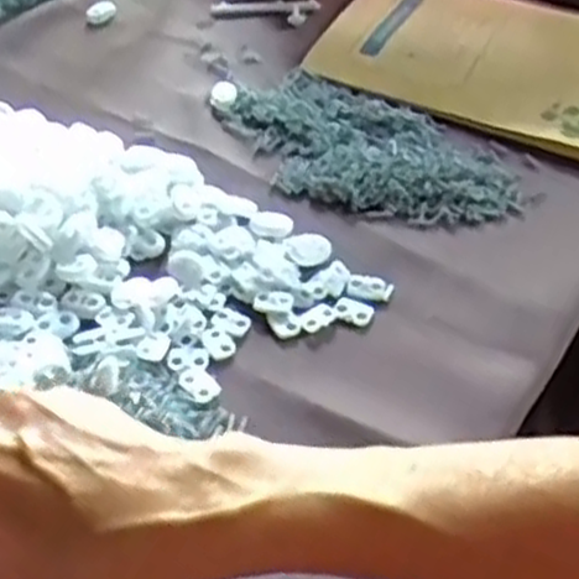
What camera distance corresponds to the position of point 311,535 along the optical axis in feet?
0.970

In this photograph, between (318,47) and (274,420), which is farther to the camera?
(318,47)

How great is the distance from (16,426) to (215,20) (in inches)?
16.72

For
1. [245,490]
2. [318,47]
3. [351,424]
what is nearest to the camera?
[245,490]

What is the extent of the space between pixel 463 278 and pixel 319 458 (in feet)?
0.622

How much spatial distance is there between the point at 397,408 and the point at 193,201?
0.536 feet

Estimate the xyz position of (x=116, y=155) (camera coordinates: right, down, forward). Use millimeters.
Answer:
(-97, -76, 523)

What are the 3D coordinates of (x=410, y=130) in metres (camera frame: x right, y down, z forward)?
(0.071, -0.094, 0.553)

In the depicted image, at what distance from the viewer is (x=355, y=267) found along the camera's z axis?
0.474 meters

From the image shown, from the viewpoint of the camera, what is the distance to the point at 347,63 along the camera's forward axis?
60.3cm

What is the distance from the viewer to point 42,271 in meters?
0.458

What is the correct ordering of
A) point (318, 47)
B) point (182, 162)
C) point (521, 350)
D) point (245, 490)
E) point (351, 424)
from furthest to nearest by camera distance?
point (318, 47)
point (182, 162)
point (521, 350)
point (351, 424)
point (245, 490)

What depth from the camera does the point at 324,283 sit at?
46.5 centimetres

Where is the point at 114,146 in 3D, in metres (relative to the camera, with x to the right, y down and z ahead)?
(-0.100, -0.082, 0.530)

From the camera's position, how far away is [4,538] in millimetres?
304

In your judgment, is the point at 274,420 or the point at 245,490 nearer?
the point at 245,490

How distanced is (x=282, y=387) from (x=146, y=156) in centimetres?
17.5

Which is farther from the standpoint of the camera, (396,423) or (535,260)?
(535,260)

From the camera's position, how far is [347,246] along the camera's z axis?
1.584 ft

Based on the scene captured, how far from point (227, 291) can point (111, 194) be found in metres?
0.087

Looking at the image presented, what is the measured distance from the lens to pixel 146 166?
1.694 ft

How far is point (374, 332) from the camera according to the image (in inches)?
17.67

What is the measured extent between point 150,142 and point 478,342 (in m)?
0.227
